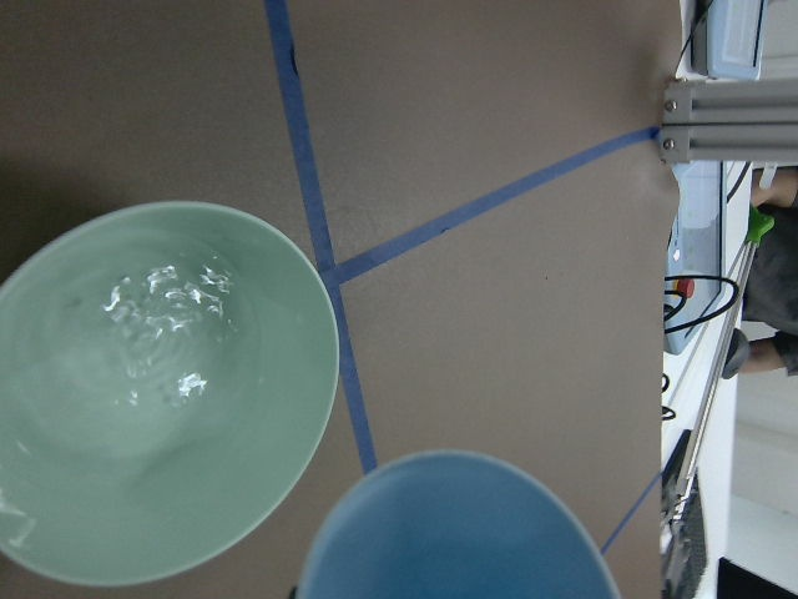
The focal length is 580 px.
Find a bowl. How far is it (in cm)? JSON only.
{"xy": [170, 336], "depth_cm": 21.5}
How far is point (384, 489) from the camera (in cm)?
16.5
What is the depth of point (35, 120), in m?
0.176
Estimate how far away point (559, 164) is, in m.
0.394
